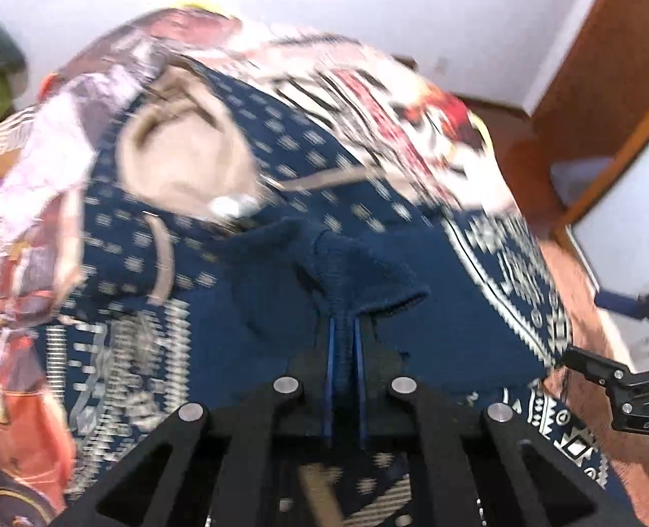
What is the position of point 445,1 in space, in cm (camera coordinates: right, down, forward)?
(55.6, -125.1, 98.8)

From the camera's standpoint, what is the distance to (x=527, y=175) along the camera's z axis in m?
1.33

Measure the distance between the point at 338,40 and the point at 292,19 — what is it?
2.753ft

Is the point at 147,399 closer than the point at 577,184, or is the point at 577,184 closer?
the point at 147,399

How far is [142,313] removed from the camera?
0.22 m

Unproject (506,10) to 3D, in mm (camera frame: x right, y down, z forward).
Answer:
(956, -1352, 1009)

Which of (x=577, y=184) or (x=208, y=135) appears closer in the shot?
(x=208, y=135)

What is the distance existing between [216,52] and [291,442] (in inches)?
22.01

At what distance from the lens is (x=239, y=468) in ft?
0.17

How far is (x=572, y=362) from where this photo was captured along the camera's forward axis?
0.15 m

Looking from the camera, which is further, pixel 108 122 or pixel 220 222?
pixel 108 122

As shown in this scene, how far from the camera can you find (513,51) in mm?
1260

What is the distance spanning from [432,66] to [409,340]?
1.70 metres

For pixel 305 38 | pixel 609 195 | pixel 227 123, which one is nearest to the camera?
pixel 227 123

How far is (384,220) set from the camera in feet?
0.80

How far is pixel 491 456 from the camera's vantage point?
0.169 feet

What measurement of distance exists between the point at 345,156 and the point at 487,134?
0.33 meters

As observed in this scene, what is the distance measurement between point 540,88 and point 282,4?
68.08 inches

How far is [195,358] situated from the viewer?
8.03 inches

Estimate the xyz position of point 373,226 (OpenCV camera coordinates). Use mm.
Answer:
(38, -29, 242)

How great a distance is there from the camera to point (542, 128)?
1.53 metres

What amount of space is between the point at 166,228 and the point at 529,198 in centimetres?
152.1

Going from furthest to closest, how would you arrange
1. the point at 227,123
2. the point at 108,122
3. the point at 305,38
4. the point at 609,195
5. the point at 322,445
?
the point at 609,195, the point at 305,38, the point at 108,122, the point at 227,123, the point at 322,445
